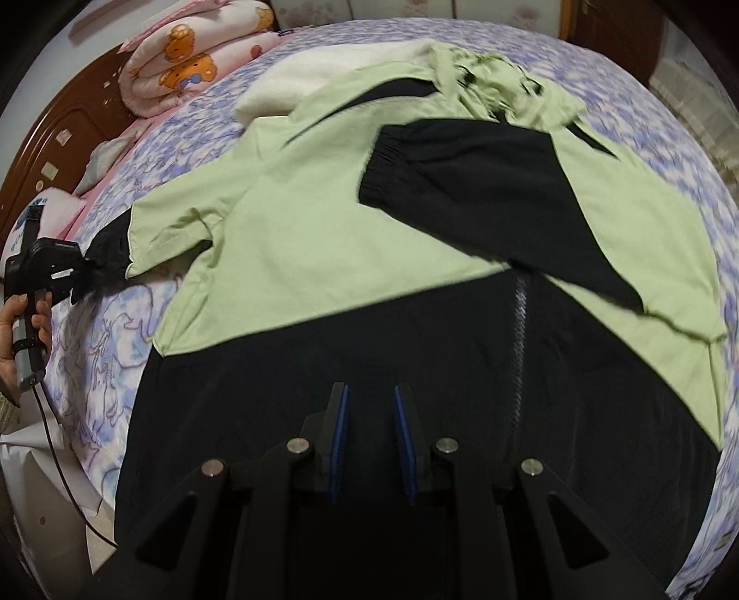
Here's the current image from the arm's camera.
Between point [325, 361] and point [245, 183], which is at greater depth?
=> point [245, 183]
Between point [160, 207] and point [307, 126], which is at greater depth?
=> point [160, 207]
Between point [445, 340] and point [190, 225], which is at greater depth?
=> point [190, 225]
